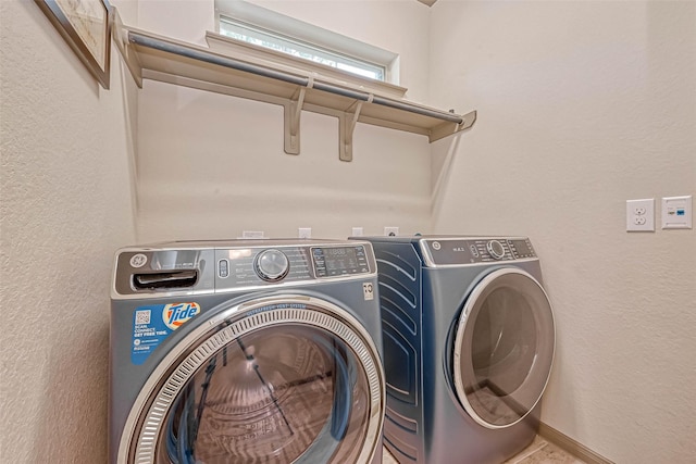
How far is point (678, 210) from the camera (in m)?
0.920
